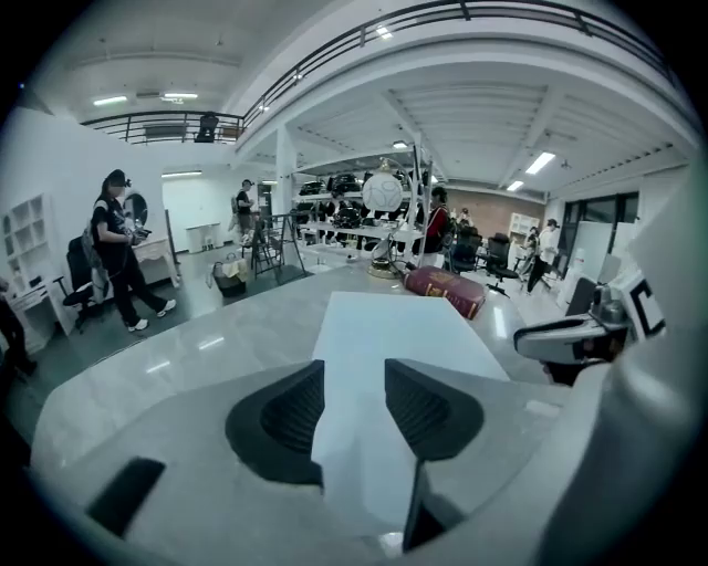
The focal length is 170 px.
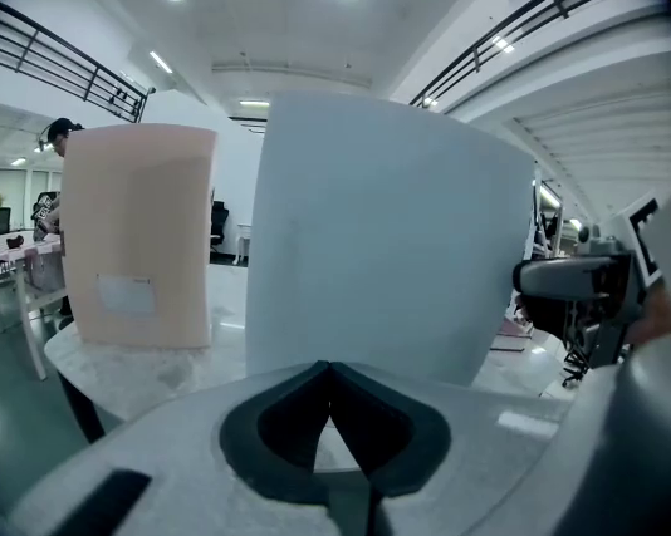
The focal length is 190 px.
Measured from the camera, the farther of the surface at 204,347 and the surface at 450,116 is the surface at 450,116.
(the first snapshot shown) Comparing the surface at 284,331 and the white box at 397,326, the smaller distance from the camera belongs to the white box at 397,326.
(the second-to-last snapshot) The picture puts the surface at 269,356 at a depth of 0.25 m.
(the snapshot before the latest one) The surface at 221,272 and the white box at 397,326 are 2.03 m apart.
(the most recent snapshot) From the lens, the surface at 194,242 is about 0.22 m away.
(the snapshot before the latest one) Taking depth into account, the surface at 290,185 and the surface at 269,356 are 2.75 m apart.
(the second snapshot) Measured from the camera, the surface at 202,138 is 0.18 m away.
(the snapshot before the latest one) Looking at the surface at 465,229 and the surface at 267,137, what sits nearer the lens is the surface at 267,137.
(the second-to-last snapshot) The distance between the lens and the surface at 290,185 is 2.33 m.
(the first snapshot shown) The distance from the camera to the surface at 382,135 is 2.81 m.
